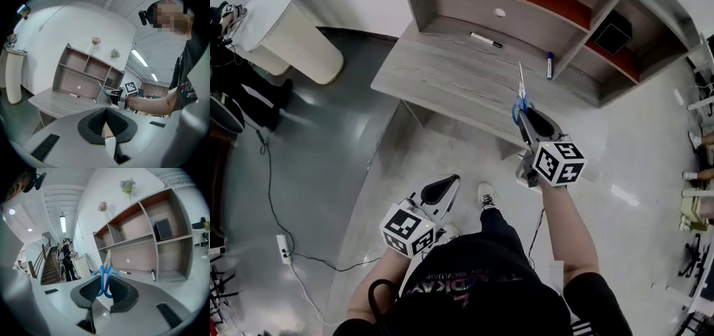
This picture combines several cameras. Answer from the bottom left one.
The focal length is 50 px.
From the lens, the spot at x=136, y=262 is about 43 cm away.
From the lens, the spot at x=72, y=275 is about 131 cm away.
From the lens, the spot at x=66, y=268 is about 124 cm away.
